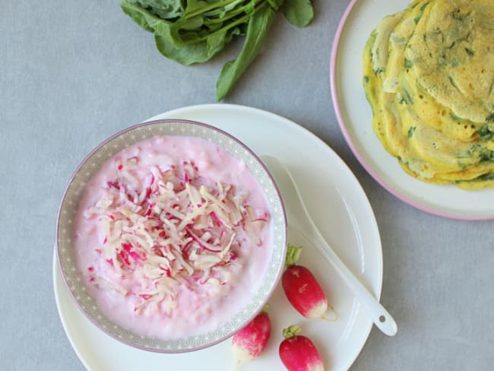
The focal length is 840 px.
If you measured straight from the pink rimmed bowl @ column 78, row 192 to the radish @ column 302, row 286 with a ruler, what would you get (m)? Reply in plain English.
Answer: The direct distance between the pink rimmed bowl @ column 78, row 192 and the radish @ column 302, row 286 works out to 0.161 m.
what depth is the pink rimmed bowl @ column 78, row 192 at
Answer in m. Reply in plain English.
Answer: The z-distance from the camera to the pink rimmed bowl @ column 78, row 192 is 0.536 m.
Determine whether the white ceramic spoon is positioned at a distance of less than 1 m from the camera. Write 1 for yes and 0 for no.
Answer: 1
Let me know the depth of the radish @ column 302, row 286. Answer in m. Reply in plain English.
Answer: The scene depth at the radish @ column 302, row 286 is 0.564 m.
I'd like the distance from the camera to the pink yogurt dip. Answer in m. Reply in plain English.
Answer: The pink yogurt dip lies at roughly 0.520 m from the camera.
